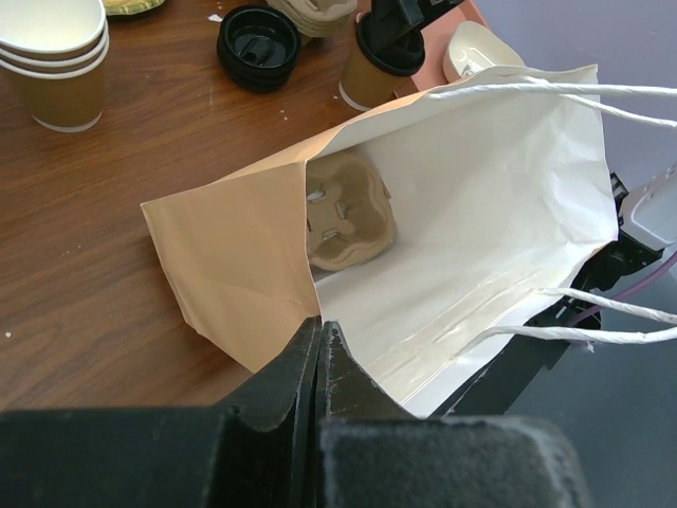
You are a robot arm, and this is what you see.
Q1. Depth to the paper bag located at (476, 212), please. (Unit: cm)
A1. 31.8 cm

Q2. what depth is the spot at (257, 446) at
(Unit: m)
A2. 0.044 m

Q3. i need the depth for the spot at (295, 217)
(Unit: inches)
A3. 5.9 in

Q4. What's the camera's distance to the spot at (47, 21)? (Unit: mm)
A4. 295 mm

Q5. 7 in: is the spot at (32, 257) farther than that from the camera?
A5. yes

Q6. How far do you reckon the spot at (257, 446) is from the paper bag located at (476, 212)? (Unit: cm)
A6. 30.1 cm

